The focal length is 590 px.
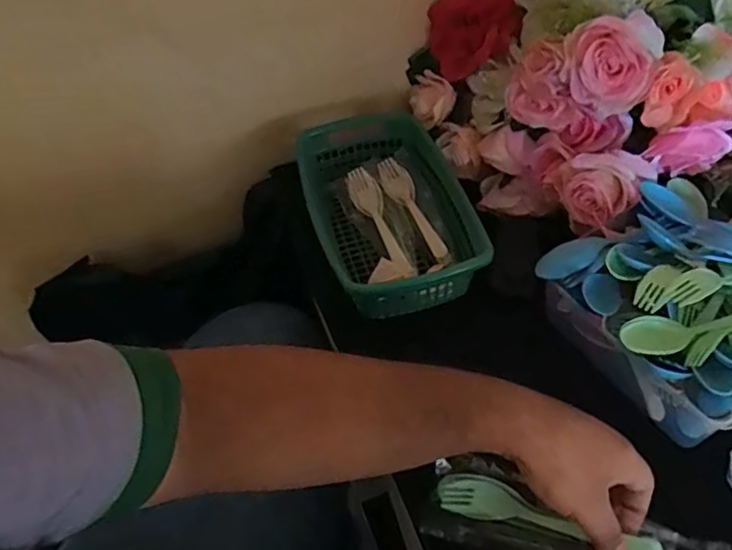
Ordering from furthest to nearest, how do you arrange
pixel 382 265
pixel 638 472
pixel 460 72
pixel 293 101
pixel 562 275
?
pixel 293 101 > pixel 460 72 > pixel 382 265 > pixel 562 275 > pixel 638 472

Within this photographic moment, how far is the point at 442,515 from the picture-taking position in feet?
1.426

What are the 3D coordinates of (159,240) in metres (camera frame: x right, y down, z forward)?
(-0.257, -0.044, 0.770)

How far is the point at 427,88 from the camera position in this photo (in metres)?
0.704

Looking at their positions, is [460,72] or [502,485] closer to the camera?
[502,485]

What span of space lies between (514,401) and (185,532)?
31.3cm

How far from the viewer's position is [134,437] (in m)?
0.336

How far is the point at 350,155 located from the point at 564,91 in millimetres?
256

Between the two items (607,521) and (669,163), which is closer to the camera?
(607,521)

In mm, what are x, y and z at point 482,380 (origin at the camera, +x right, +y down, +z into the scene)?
(76, 67, 373)

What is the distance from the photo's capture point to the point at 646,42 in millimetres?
490

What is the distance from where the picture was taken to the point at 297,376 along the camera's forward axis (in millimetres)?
375

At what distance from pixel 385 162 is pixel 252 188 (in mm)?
176

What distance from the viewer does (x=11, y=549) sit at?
295 millimetres

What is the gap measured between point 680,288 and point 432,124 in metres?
0.357

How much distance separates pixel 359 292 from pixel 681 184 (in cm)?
34.0

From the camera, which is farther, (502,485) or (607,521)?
(502,485)

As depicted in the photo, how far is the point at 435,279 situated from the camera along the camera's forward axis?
1.665 ft

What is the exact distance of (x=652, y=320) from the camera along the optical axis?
461mm

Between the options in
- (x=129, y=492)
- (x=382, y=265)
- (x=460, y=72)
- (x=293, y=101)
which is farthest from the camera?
(x=293, y=101)

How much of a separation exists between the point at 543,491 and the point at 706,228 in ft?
1.008

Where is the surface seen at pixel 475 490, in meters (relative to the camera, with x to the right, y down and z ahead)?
(0.081, 0.157, 0.429)

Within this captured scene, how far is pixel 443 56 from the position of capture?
0.664 meters
